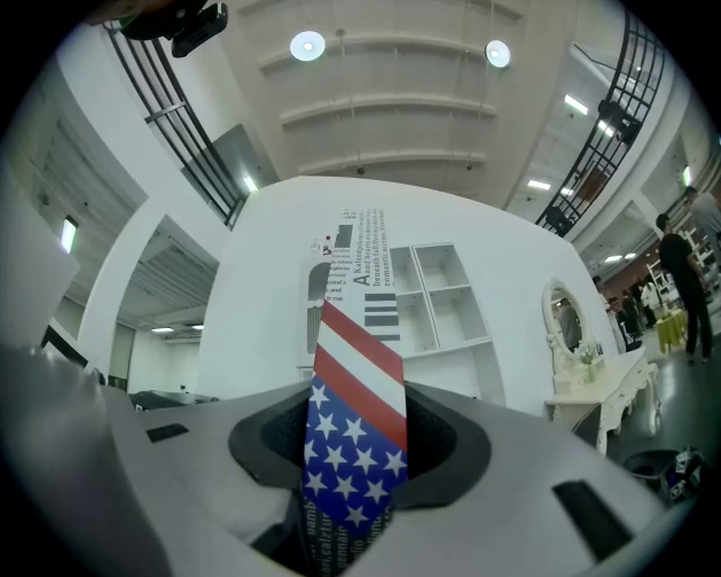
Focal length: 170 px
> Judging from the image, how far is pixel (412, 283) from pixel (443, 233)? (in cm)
68.4
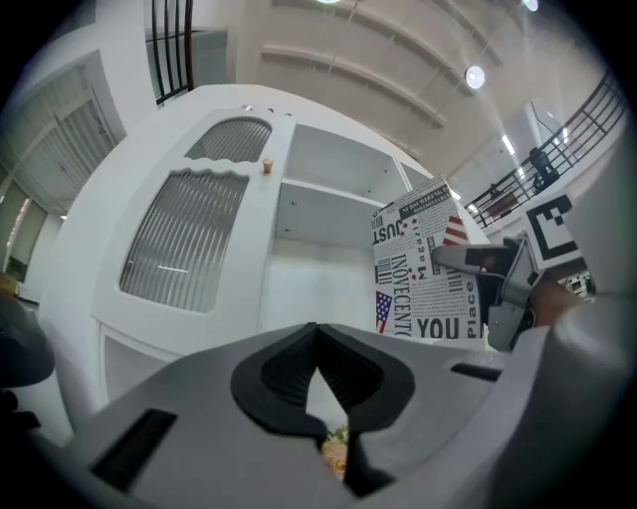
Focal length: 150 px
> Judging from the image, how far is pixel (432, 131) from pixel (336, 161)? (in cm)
549.8
